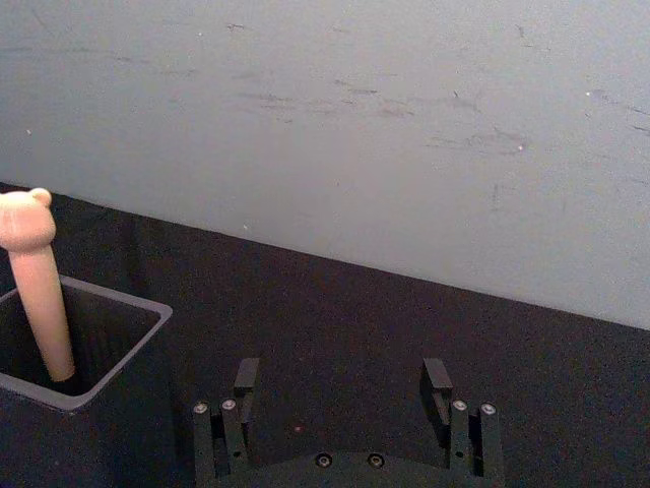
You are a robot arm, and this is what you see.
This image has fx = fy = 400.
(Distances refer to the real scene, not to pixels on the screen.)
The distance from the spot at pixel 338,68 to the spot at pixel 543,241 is 25.8 centimeters.
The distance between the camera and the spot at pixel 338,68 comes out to 36.5 centimeters.
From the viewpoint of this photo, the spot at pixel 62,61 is 43.1 centimeters away.
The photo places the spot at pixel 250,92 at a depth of 39.5 centimeters.
